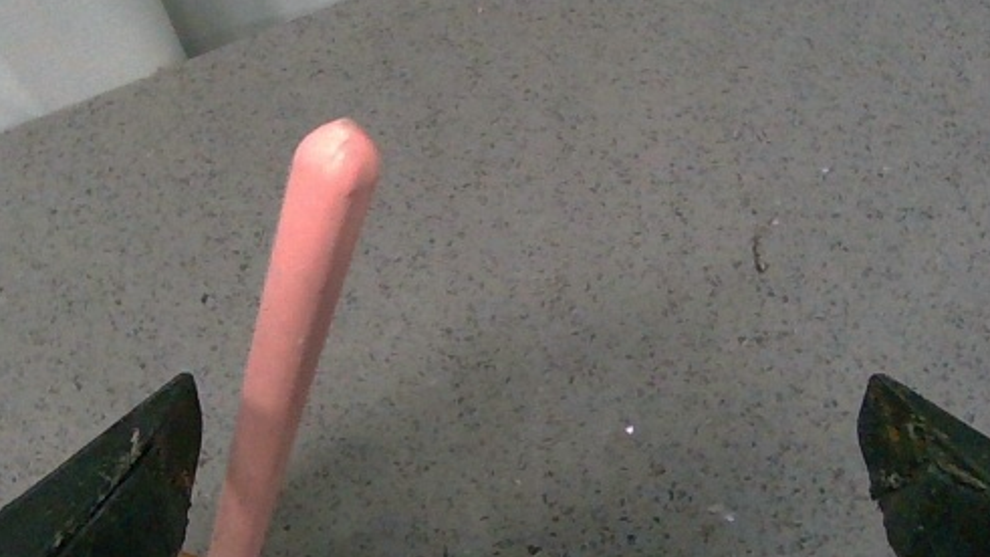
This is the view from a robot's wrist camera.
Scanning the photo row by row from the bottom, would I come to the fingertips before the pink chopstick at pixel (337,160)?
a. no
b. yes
b
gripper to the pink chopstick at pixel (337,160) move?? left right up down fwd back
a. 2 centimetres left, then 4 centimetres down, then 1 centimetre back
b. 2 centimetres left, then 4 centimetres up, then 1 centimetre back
b
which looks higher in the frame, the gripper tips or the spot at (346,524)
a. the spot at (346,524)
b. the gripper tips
b
